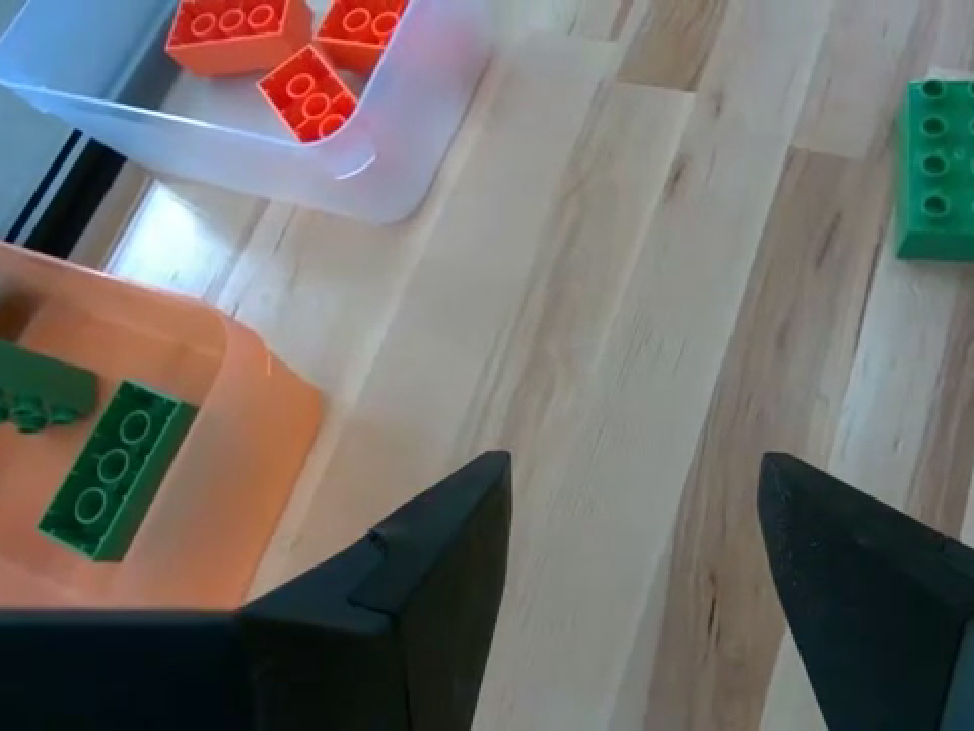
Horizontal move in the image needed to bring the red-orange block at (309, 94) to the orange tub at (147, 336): left.
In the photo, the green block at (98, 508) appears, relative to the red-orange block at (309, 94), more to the left.
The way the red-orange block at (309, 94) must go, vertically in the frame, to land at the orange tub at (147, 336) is down.
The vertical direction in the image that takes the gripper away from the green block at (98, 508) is up.
